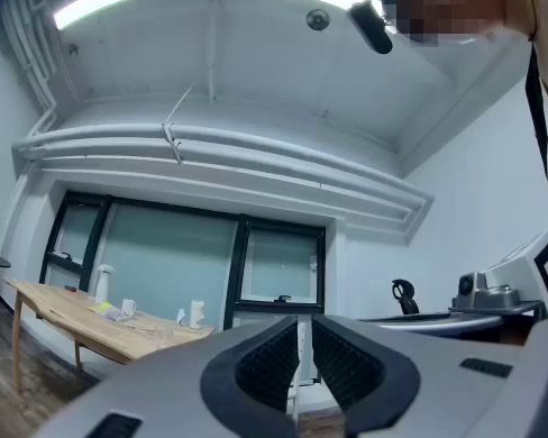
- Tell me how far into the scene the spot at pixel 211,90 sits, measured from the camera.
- approximately 168 centimetres
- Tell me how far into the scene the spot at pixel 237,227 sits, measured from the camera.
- approximately 167 centimetres
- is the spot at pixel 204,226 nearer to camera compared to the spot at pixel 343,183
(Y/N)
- N
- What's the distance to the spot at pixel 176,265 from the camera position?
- approximately 152 centimetres
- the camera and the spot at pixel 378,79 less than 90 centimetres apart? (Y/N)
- N
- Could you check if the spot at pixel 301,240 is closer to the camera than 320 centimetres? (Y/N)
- Y
